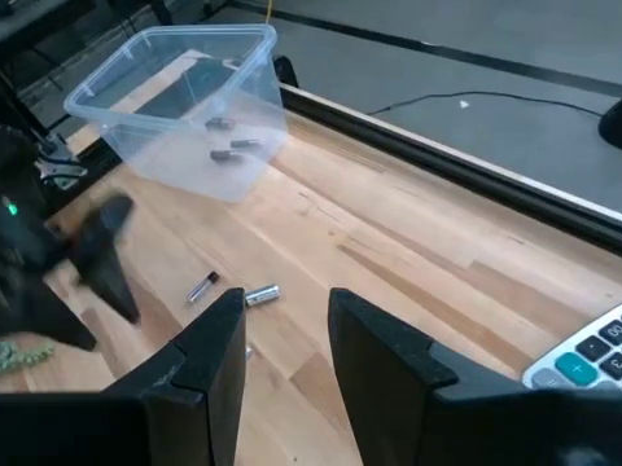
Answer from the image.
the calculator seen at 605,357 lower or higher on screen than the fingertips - lower
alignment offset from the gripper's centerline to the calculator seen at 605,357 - right by 24.6 cm, down by 13.6 cm
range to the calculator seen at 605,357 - 30.4 cm
